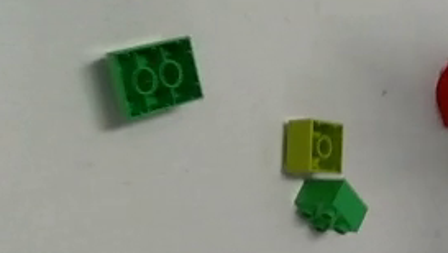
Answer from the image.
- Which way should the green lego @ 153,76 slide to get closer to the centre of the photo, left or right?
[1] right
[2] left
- 1
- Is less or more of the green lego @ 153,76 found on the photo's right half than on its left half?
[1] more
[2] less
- 2
